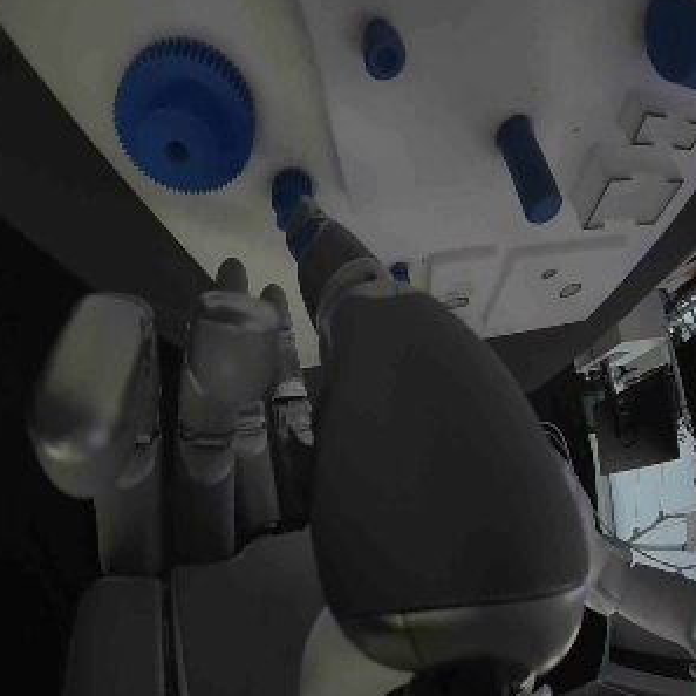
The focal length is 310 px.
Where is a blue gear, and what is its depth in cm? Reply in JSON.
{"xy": [179, 111], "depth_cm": 9.6}
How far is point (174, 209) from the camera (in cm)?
16.4
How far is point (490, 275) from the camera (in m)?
0.234
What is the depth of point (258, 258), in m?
0.212
